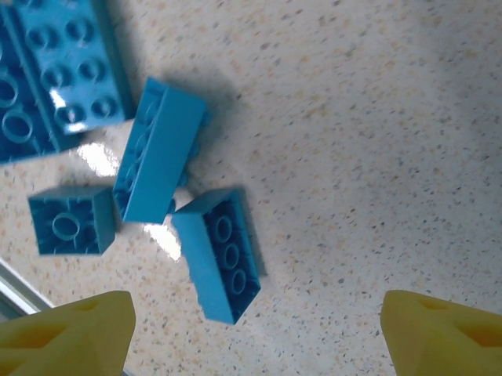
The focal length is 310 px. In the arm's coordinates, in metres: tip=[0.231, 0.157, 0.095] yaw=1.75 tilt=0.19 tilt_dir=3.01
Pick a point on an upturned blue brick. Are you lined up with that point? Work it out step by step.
Upturned blue brick: at (220, 254)
Where the gripper would land: (247, 209)
Error right in the image ~ -0.015 m
Error up in the image ~ -0.015 m
Image right, in the arm's axes = (cos(yaw), sin(yaw)) = (cos(1.75), sin(1.75)) = (-0.178, 0.984)
Image up, in the arm's axes = (-sin(yaw), cos(yaw)) = (-0.984, -0.178)
Move = error right * image right + error up * image up = -0.015 * (-0.178, 0.984) + (-0.015) * (-0.984, -0.178) = (0.017, -0.012) m
Target = tip + move = (0.231, 0.157) + (0.017, -0.012) = (0.248, 0.145) m
Length of the move = sqrt(0.017**2 + (-0.012)**2) = 0.021 m
Lined up (within 0.02 m)? 0.021 >= 0.02, so no
